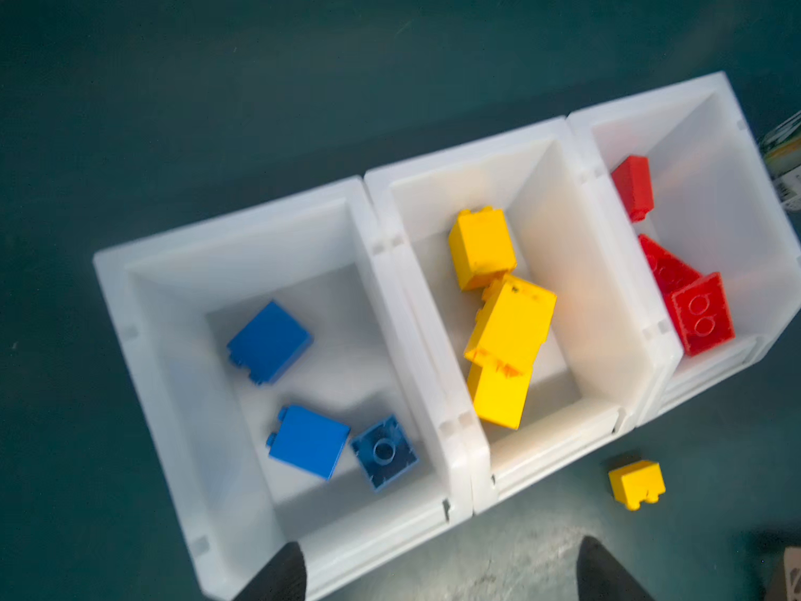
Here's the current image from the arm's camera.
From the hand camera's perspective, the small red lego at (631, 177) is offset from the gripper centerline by 70 millimeters up.
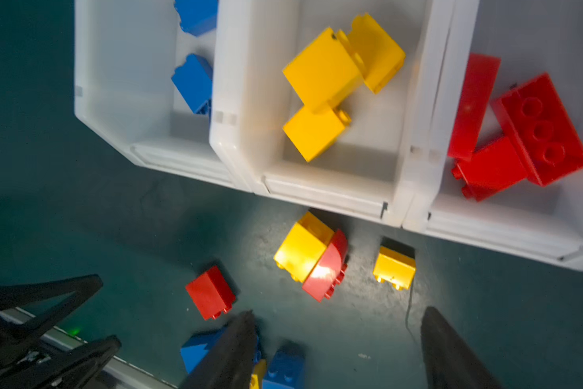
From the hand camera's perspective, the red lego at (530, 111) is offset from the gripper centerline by 42 millimeters up.
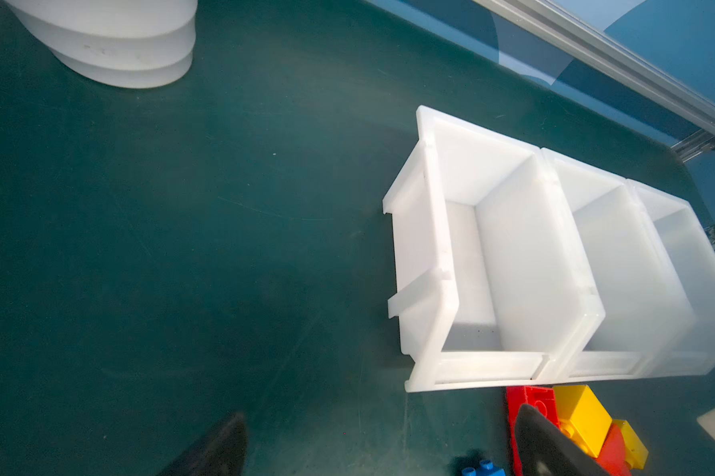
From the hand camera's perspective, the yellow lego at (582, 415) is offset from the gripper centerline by 111 millimeters down.
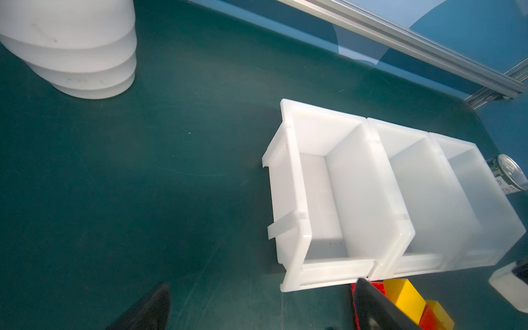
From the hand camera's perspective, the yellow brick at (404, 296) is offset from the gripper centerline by 122 millimeters down.
